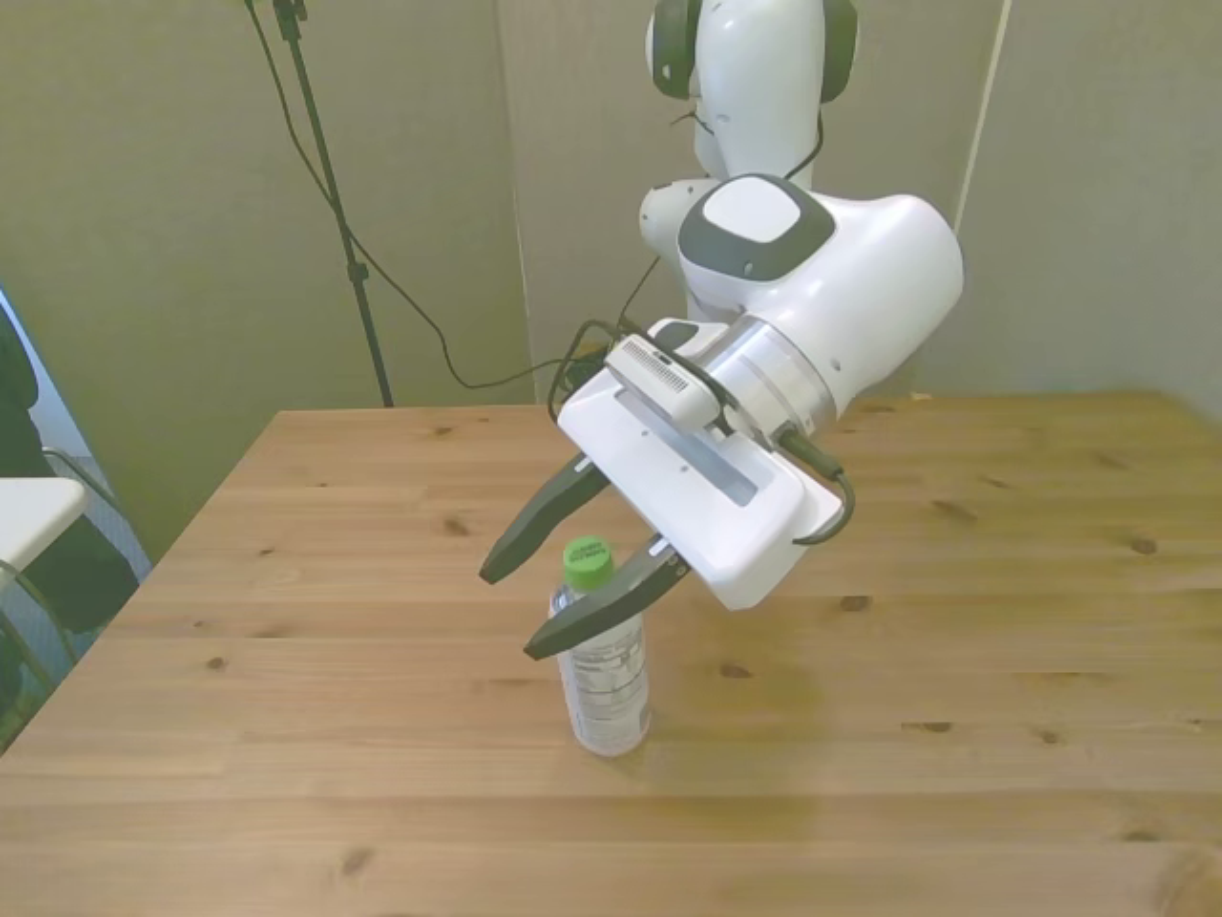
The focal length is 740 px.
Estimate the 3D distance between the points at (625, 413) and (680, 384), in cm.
4.0
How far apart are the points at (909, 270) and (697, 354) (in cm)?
12.8
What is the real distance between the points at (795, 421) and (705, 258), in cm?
12.4
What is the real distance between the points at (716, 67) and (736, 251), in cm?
23.8
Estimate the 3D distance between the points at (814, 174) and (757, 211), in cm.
20.2
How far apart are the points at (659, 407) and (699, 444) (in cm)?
4.7
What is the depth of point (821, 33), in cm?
58.2
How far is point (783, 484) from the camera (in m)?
0.39
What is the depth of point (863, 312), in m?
0.42
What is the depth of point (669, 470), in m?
0.43
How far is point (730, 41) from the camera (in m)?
0.58
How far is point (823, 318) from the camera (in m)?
0.42
